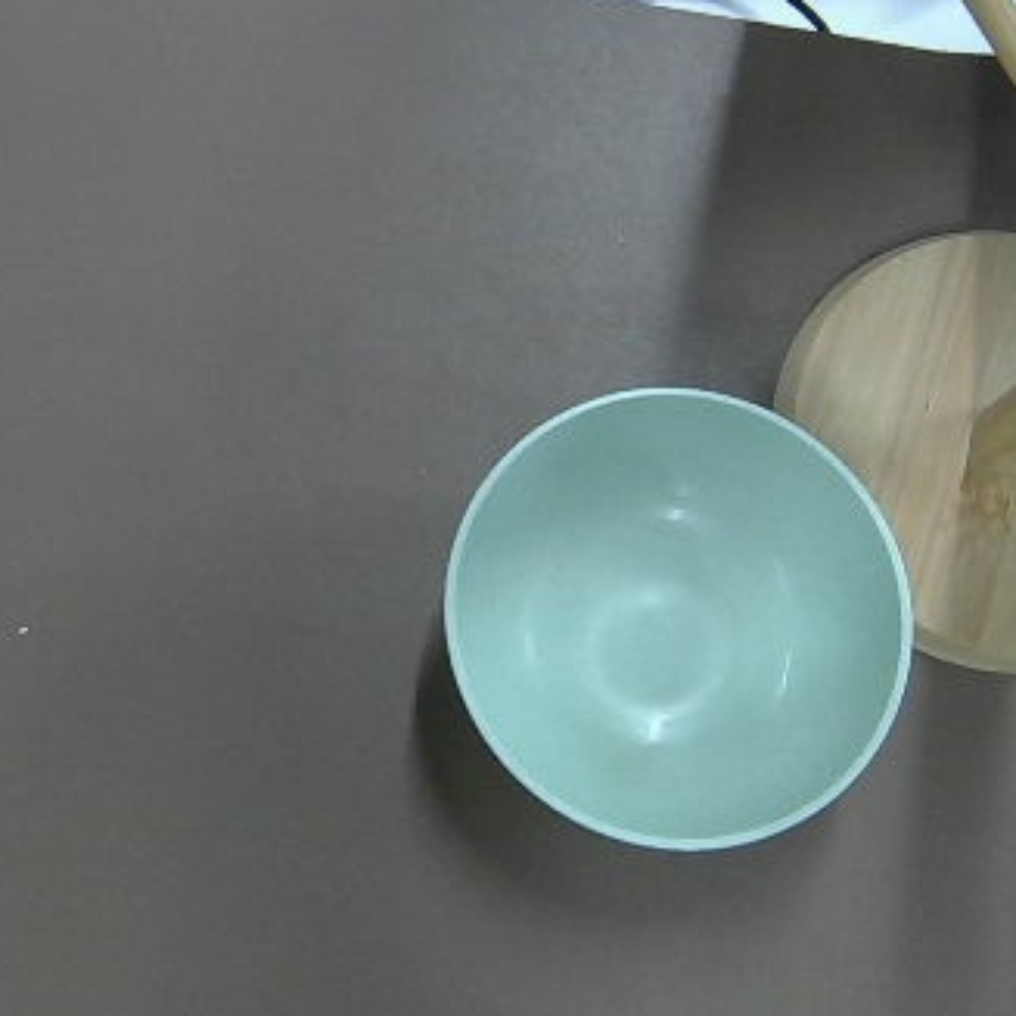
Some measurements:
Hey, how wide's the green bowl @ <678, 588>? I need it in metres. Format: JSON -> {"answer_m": 0.134}
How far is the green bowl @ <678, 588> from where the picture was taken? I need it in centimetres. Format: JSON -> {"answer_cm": 46.2}
